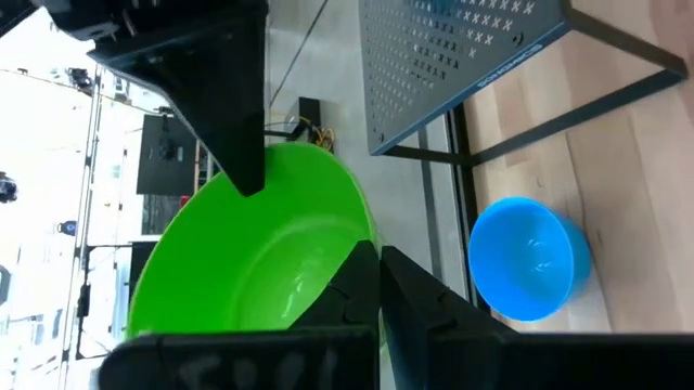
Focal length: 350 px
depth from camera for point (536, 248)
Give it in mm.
Approx. 370 mm.

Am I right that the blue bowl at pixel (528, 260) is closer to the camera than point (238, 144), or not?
No.

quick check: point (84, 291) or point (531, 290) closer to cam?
Point (531, 290).

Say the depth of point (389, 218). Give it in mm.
Approx. 2212 mm.

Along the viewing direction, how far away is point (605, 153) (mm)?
Approx. 311 mm.

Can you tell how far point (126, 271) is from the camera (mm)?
Approx. 3585 mm.

